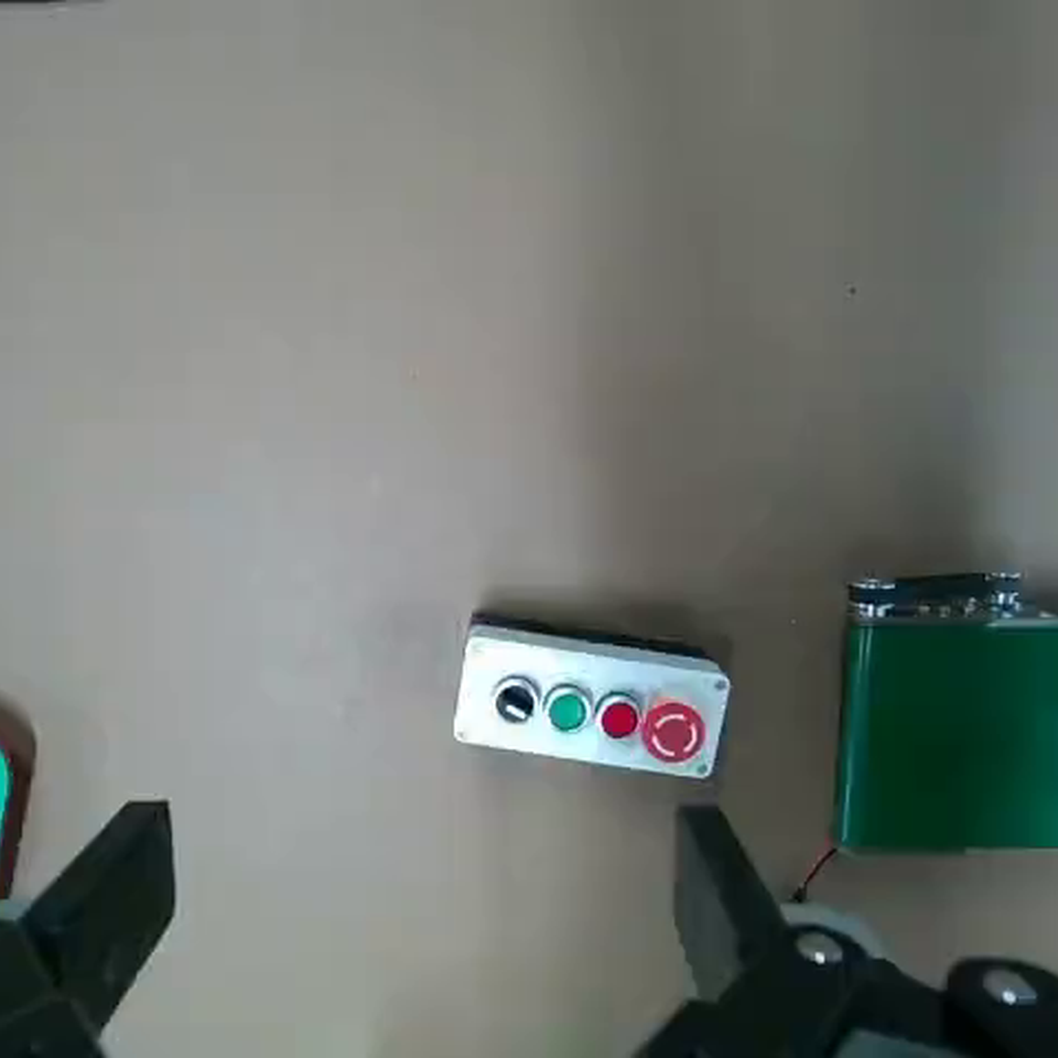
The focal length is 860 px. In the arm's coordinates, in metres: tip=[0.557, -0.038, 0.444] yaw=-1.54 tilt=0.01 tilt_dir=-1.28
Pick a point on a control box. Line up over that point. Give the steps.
Control box: pixel (616, 704)
Where the gripper would land: (468, 534)
Gap right in the image ≈ 0.093 m
Gap up in the image ≈ -0.099 m
Image right, in the arm's axes = (cos(yaw), sin(yaw)) = (cos(-1.54), sin(-1.54)) = (0.031, -1.000)
Image up, in the arm's axes = (-sin(yaw), cos(yaw)) = (1.000, 0.031)
Move = gap right × image right + gap up × image up = 0.093 × (0.031, -1.000) + (-0.099) × (1.000, 0.031) = (-0.096, -0.096) m
Goal = tip + move = (0.557, -0.038) + (-0.096, -0.096) = (0.461, -0.134) m
Length of the move = √((-0.096)² + (-0.096)²) = 0.136 m
Lined up to begin with (within 0.02 m)? 0.136 ≥ 0.02, so no
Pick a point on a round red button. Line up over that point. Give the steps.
Round red button: pixel (675, 728)
Where the gripper would land: (468, 534)
Gap right in the image ≈ 0.129 m
Gap up in the image ≈ -0.111 m
Image right, in the arm's axes = (cos(yaw), sin(yaw)) = (cos(-1.54), sin(-1.54)) = (0.031, -1.000)
Image up, in the arm's axes = (-sin(yaw), cos(yaw)) = (1.000, 0.031)
Move = gap right × image right + gap up × image up = 0.129 × (0.031, -1.000) + (-0.111) × (1.000, 0.031) = (-0.107, -0.132) m
Goal = tip + move = (0.557, -0.038) + (-0.107, -0.132) = (0.450, -0.170) m
Length of the move = √((-0.107)² + (-0.132)²) = 0.170 m
Lined up to begin with (within 0.02 m)? 0.170 ≥ 0.02, so no
